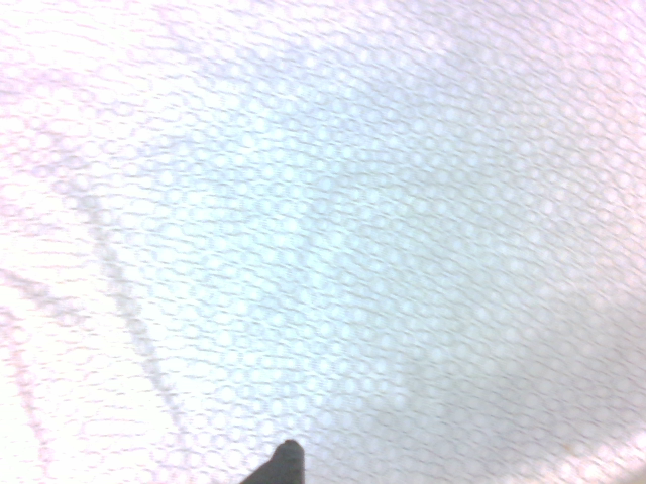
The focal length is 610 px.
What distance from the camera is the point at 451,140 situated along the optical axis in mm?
244

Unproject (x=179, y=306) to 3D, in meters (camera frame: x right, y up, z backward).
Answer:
(-0.055, -0.027, -0.233)

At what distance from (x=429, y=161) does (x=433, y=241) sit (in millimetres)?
32

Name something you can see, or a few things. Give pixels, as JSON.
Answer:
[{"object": "dotted white sheet", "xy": [324, 222]}]

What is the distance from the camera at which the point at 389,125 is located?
0.797ft

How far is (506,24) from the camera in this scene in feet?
0.814

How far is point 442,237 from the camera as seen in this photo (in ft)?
0.789

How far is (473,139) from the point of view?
24.5cm

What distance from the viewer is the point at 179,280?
0.233 m

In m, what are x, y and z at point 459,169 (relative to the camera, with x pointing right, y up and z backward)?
(0.054, 0.026, -0.243)

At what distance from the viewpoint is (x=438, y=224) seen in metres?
0.241

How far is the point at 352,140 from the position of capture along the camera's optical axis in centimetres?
24.1

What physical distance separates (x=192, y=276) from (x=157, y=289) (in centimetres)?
1.4
